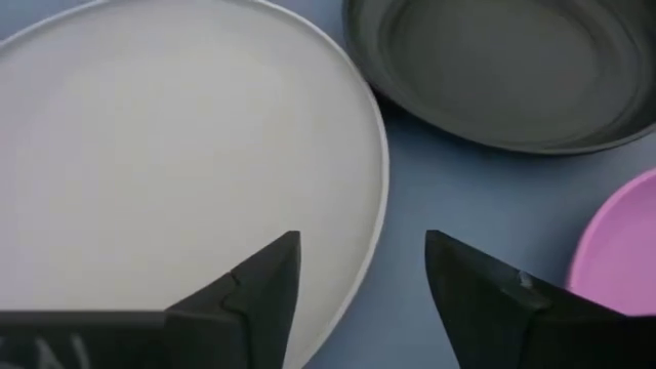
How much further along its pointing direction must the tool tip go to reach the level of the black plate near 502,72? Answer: 11.1 cm
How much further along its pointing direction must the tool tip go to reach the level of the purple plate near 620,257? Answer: 3.1 cm
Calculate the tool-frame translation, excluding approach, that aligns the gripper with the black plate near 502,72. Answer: right by 9.2 cm; up by 5.0 cm
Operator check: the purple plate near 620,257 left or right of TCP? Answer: right
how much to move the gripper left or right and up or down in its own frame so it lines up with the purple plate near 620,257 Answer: right by 12.0 cm; down by 2.6 cm
